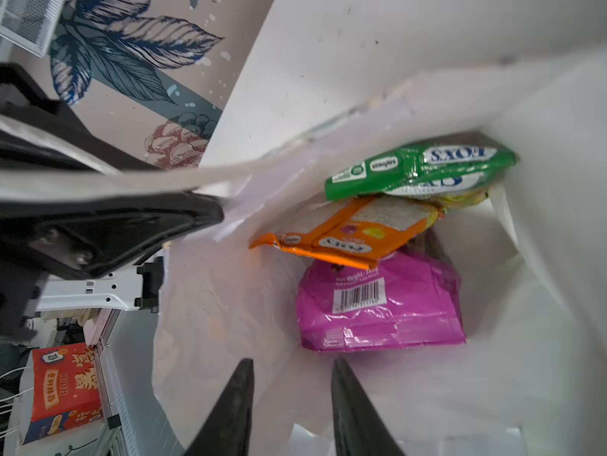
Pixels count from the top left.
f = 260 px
Tell me how far into the scene the spot at x=154, y=235 sits, measured from the camera. Give it in centimetres. Number only.
12.1

Tell me how far into the scene the spot at x=88, y=140 sits, measured from the camera. Give it in centimetres. Number only.
9.6

Tell me how far into the scene the spot at x=130, y=49 sits, measured from the camera. Give it in centimetres. Number only.
50.8

Tell me how far into the scene the red carrier at x=63, y=387 sits, measured from the camera. Give it in centimetres. Number only.
70.2

Tell me how far into the scene the spot at x=299, y=109 sits, measured from the camera. Give it in centimetres. Number only.
48.2

